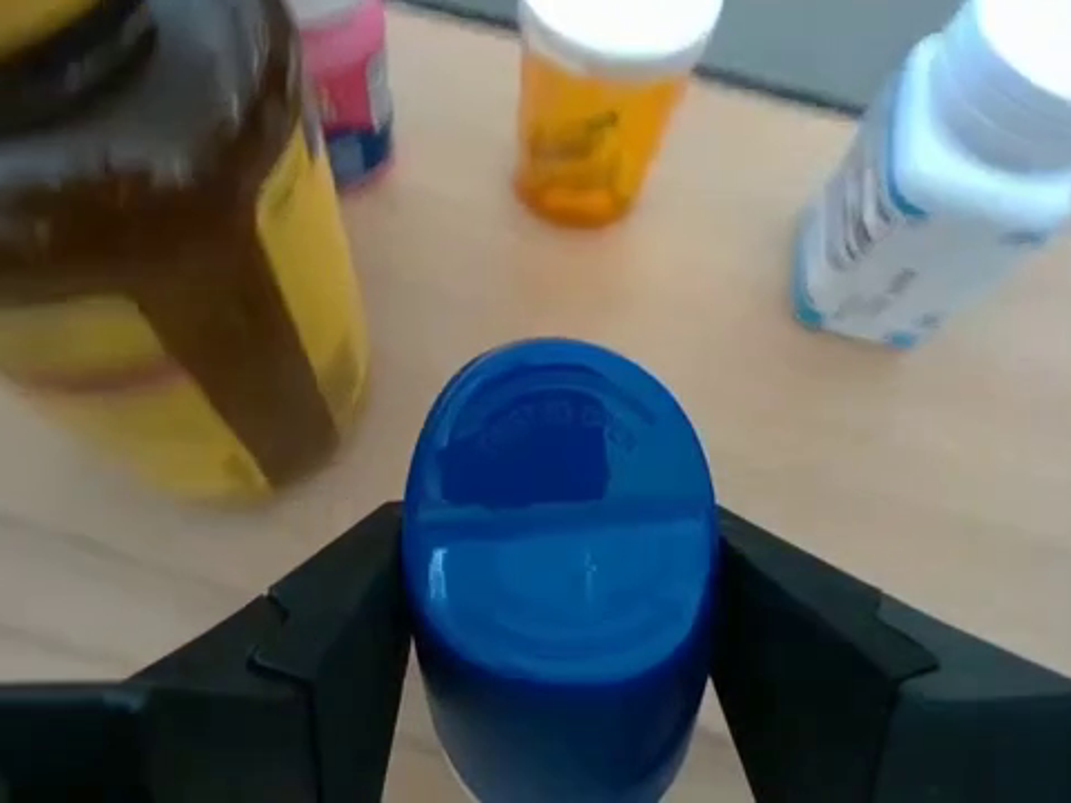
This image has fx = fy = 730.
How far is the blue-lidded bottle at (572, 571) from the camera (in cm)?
8.7
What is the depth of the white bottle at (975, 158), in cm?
15.7
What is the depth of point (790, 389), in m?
0.20
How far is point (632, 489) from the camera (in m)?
0.09
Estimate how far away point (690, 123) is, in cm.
23.1
